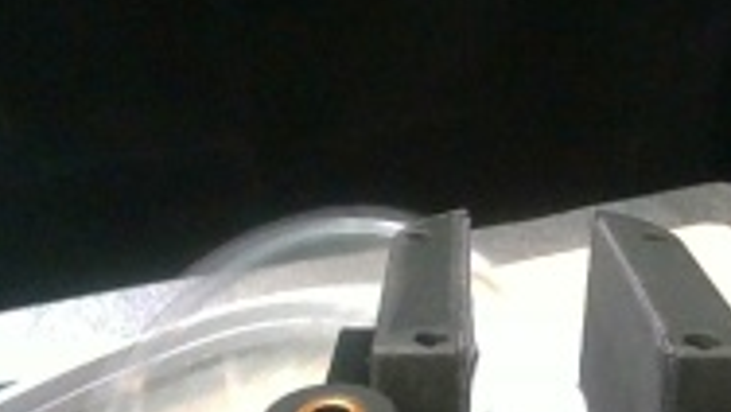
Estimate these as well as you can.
What's the distance from my viewpoint to the spot at x=297, y=157? I need it in metres. A rough figure will do. Digits only.

1.5

the spot at x=507, y=172 further from lens than the spot at x=83, y=33
Write 1 for yes and 0 for no.

1

Give me the depth of the spot at x=390, y=192. I need it in metres. A rough figure will do. Digits only.

1.6

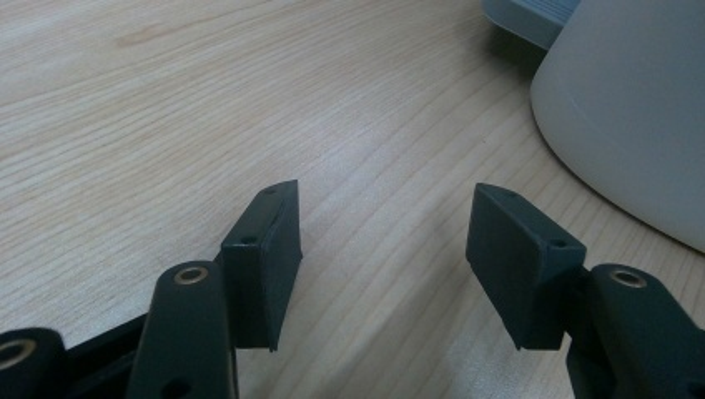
What's the distance from my viewpoint to the spot at x=158, y=185? I need it in metres. A rough figure will do. Digits only.

0.1

the spot at x=493, y=142 further from lens than the spot at x=69, y=369
Write 1 for yes and 0 for no.

1

Give me the depth of the spot at x=173, y=255. I need it in metres. A rough figure will do. Digits only.

0.1

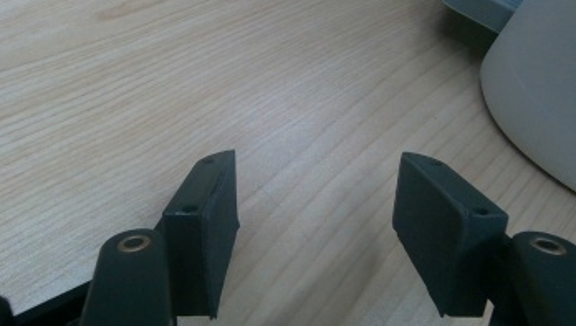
the spot at x=111, y=149 further from lens than the spot at x=330, y=71
Write 1 for yes and 0 for no.

0

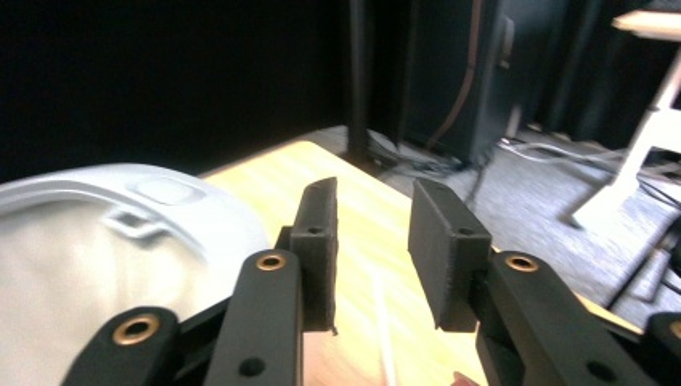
the spot at x=421, y=45 further from lens than the spot at x=542, y=87
Write 1 for yes and 0 for no.

0

